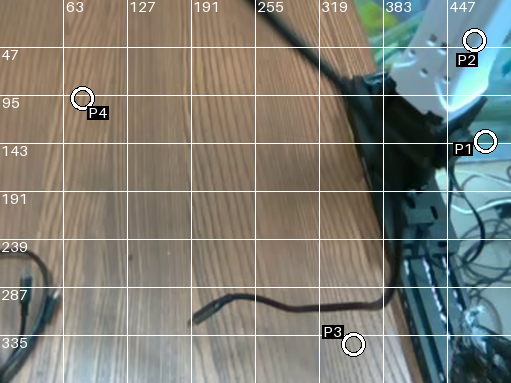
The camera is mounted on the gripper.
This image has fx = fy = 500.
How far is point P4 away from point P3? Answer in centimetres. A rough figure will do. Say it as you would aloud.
forty-three centimetres
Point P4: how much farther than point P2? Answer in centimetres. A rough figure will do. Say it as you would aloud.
twenty-nine centimetres
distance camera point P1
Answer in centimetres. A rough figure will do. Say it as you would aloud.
one hundred sixty-three centimetres
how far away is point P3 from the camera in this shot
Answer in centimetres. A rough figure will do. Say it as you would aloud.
forty-eight centimetres
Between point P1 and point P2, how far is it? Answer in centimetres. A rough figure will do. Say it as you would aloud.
one hundred forty-three centimetres
